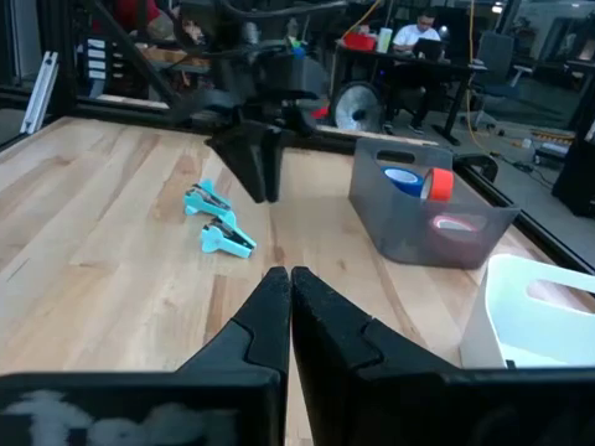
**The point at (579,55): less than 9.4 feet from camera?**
no

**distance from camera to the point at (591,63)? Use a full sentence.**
The estimated depth of the point at (591,63) from the camera is 11.6 feet.

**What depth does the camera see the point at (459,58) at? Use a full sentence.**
Seen from the camera, the point at (459,58) lies at a depth of 11.5 feet.

